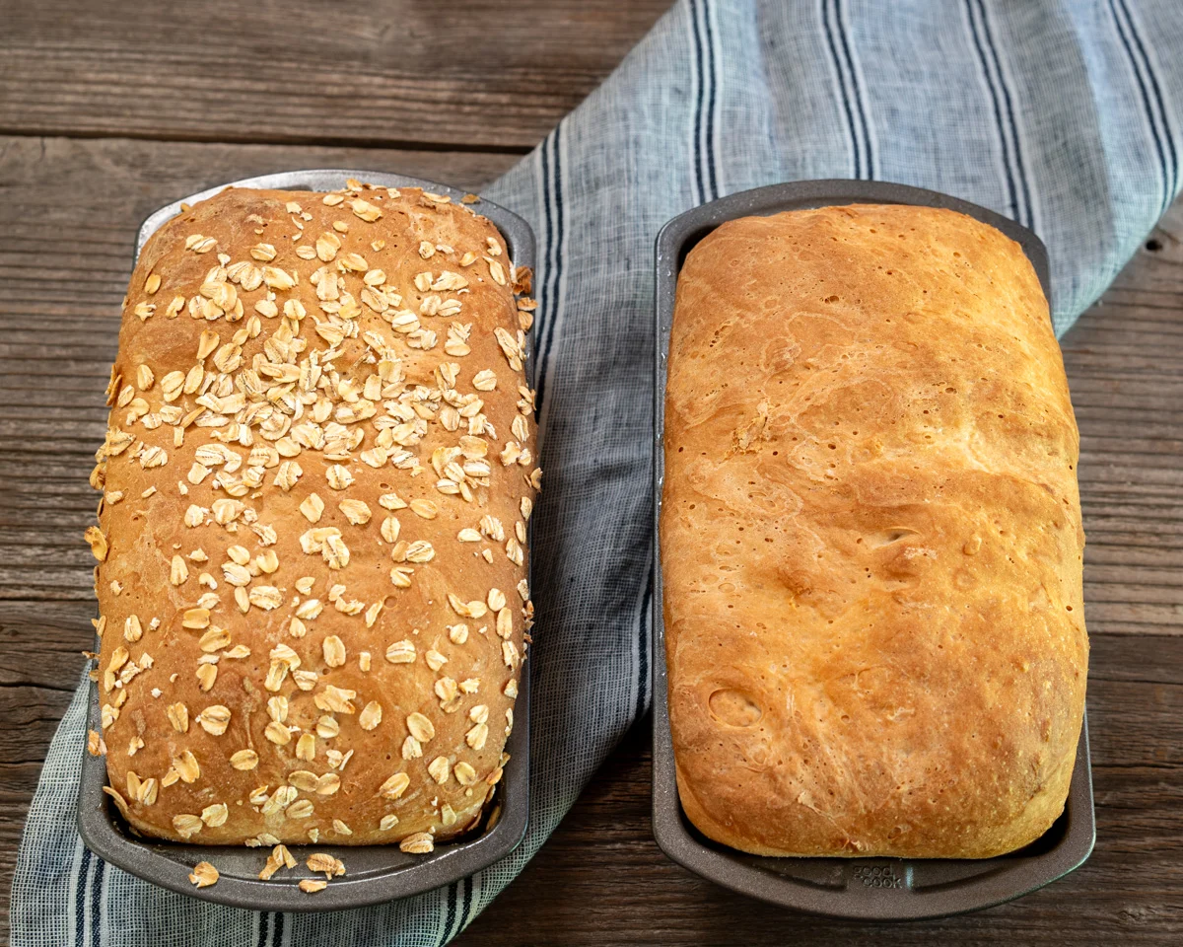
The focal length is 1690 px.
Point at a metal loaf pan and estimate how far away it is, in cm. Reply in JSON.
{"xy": [836, 872], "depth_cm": 53.1}
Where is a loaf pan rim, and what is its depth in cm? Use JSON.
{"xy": [402, 866], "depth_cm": 52.6}
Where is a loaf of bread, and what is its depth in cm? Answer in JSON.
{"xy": [314, 522], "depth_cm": 53.7}
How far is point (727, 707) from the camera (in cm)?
53.1
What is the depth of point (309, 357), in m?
0.562
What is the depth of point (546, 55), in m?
0.769
